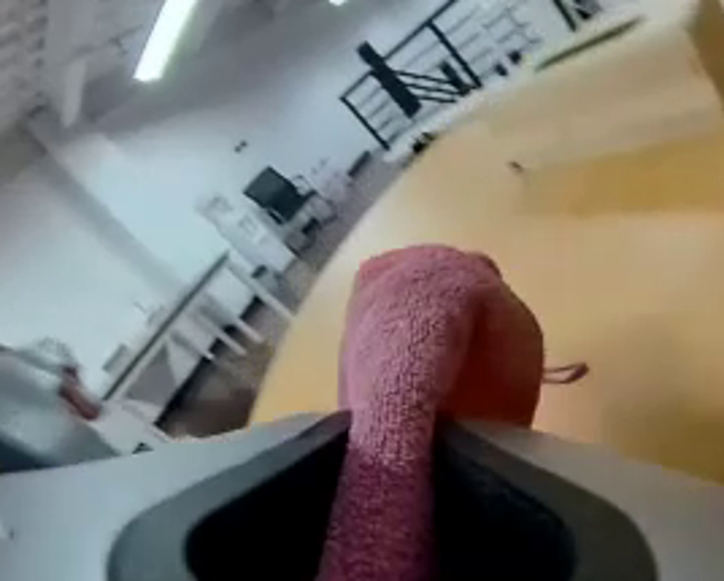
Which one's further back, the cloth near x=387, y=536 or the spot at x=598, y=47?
The spot at x=598, y=47.
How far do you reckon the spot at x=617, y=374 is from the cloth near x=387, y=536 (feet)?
0.6 ft.
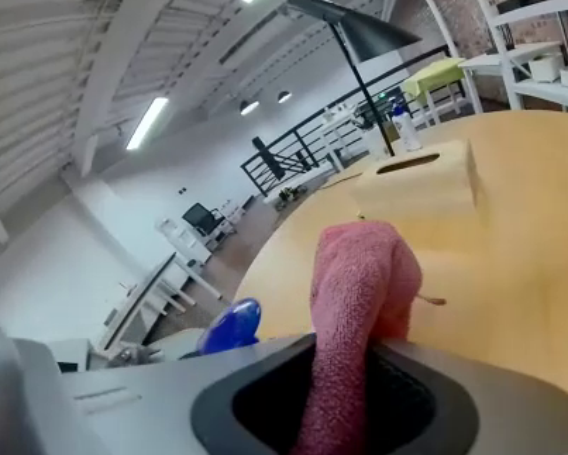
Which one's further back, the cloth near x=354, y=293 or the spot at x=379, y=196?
The spot at x=379, y=196.
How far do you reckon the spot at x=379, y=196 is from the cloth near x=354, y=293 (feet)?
1.1 ft.
